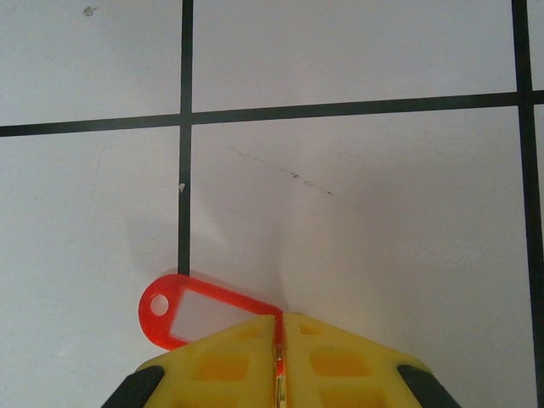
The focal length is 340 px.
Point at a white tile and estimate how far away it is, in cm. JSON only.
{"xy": [378, 224], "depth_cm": 9.6}
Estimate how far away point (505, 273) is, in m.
0.090
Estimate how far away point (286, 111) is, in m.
0.103
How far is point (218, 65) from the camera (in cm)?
10.8
